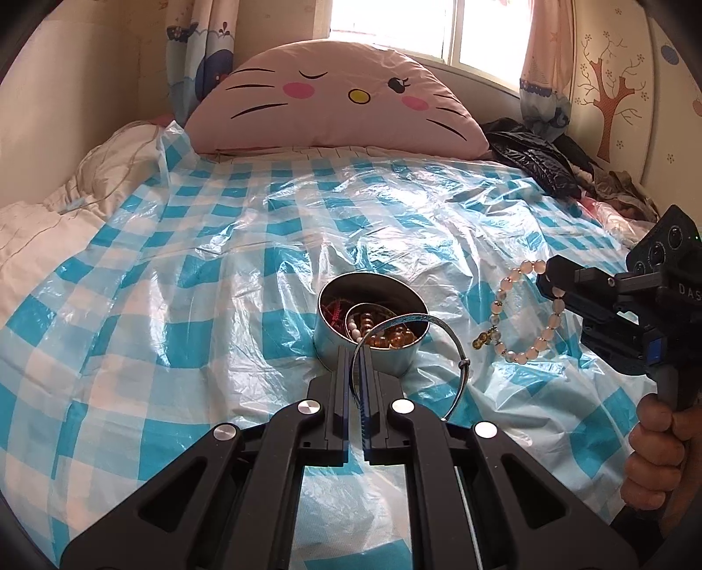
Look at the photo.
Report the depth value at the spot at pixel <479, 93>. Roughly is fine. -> About 38 in
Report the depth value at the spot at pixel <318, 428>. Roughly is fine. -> About 3 in
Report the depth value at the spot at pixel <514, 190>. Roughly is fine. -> About 25 in
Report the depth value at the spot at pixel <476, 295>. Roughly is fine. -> About 12 in
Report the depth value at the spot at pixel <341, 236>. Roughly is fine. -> About 15 in
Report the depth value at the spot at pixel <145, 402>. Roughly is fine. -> About 6 in
